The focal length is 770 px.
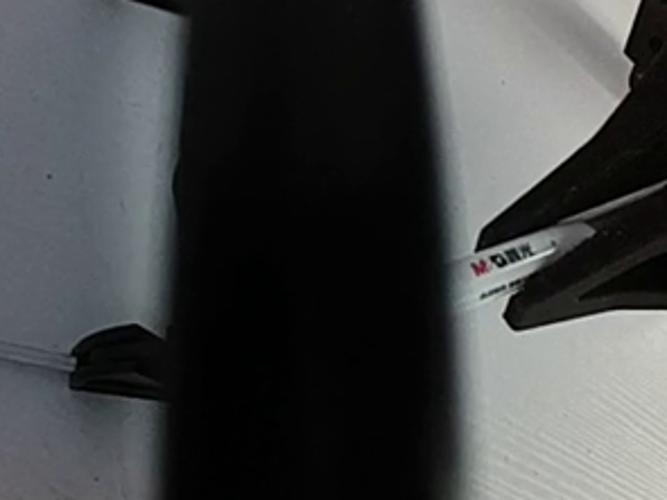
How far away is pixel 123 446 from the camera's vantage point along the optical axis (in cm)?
21.6

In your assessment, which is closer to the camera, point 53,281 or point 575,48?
point 53,281

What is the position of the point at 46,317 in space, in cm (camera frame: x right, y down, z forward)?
(-8.5, 2.1, 21.8)

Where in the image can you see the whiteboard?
[306, 220]

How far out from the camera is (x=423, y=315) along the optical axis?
30.9 cm

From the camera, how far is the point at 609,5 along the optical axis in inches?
22.60

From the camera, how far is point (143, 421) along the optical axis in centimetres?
22.3

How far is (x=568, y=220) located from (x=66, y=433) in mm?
147

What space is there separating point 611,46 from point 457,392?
13.90 inches

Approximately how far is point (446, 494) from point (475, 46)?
250mm

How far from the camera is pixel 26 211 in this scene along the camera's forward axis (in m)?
0.227

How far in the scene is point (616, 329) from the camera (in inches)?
15.33

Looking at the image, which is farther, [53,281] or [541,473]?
[541,473]

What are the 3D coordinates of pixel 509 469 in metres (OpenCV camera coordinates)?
(0.074, 0.090, 0.305)

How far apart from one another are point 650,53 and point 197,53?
0.168 meters

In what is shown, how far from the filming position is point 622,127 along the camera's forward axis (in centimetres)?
15.9

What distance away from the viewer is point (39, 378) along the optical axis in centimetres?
20.9
